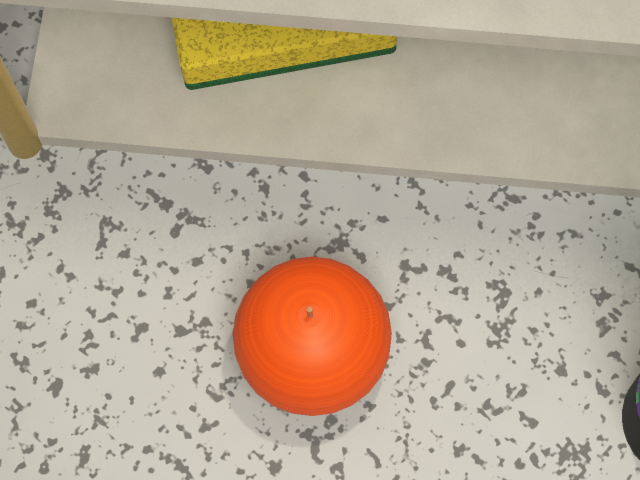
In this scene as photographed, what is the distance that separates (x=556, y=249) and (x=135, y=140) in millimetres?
220

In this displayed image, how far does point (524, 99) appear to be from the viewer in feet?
2.545

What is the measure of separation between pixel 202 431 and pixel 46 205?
14.4cm

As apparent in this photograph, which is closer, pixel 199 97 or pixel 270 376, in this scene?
pixel 270 376

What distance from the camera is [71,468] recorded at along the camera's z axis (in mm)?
730

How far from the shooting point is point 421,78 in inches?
30.75

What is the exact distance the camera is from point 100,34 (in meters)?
0.794

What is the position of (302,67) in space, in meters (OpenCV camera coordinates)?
(-0.009, -0.089, 0.780)

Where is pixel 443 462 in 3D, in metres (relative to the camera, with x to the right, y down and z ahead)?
(0.059, 0.107, 0.727)

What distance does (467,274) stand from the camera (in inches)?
29.83

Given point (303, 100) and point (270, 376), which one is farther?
point (303, 100)

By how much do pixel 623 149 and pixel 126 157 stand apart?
254 mm

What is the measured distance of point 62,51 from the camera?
791 millimetres

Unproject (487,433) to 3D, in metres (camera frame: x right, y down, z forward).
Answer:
(0.081, 0.093, 0.731)

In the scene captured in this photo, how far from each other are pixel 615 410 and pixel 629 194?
4.38 inches

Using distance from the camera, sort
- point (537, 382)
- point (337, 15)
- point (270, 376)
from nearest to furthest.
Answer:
point (337, 15)
point (270, 376)
point (537, 382)

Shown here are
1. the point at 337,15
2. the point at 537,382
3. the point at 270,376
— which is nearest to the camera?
the point at 337,15

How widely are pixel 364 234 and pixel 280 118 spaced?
0.242ft

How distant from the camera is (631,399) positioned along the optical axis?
0.708 metres

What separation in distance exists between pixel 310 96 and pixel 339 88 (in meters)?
0.016

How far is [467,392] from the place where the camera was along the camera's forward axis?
738 mm

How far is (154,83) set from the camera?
784mm
